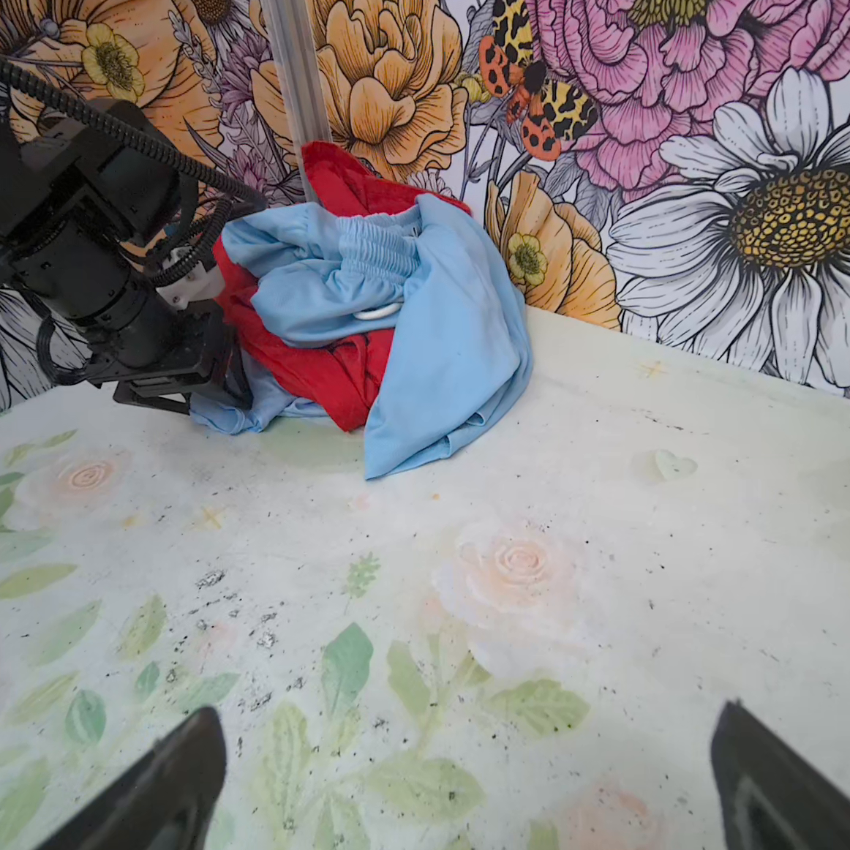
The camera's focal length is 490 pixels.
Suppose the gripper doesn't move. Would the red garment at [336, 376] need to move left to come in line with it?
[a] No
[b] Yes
a
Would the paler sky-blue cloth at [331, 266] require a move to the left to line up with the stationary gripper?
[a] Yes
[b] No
b
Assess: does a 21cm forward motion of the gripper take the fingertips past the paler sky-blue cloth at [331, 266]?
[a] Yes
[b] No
b
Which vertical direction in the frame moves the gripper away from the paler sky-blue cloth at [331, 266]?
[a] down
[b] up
a
